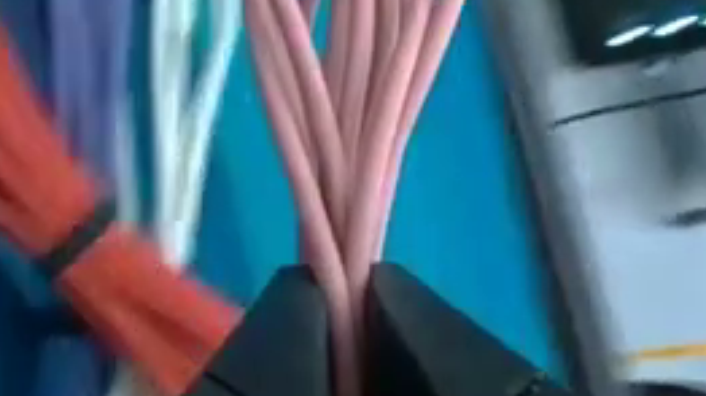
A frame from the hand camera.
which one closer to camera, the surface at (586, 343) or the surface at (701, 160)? surface at (586, 343)
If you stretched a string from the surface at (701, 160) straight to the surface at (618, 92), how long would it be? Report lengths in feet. 1.7
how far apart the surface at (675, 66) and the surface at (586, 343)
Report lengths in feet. 8.9
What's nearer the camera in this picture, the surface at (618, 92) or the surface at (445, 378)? surface at (445, 378)
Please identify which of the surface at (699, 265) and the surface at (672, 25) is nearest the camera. surface at (672, 25)
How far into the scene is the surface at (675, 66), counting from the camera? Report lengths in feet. 9.3
